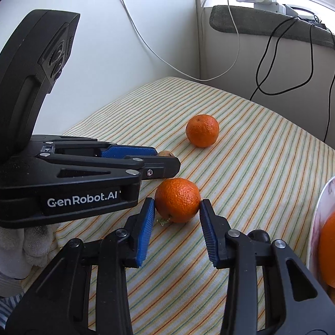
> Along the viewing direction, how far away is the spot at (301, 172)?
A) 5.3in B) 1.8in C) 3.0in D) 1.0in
A
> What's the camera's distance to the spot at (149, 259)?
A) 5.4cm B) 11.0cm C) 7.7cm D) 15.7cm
B
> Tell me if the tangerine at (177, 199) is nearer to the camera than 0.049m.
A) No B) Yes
A
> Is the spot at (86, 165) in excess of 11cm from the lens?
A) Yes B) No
B
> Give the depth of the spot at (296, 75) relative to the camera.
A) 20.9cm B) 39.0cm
A
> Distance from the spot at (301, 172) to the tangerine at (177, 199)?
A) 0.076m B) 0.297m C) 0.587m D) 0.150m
D
